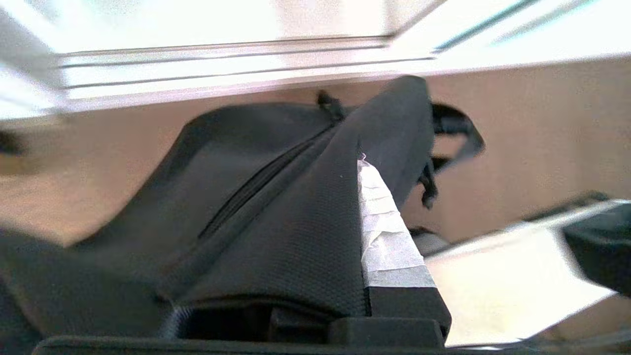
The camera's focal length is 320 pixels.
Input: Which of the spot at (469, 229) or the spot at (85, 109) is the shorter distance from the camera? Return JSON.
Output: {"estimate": "spot at (85, 109)"}
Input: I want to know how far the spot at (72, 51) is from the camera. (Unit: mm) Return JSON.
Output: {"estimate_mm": 615}
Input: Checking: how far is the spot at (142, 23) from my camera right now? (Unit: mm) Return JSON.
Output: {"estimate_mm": 662}
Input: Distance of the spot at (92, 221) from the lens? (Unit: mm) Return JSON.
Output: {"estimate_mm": 673}
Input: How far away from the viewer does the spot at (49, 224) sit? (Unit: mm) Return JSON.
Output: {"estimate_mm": 642}
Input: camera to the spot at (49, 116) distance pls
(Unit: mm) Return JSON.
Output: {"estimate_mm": 612}
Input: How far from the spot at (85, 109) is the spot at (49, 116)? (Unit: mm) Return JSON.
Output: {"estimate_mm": 59}
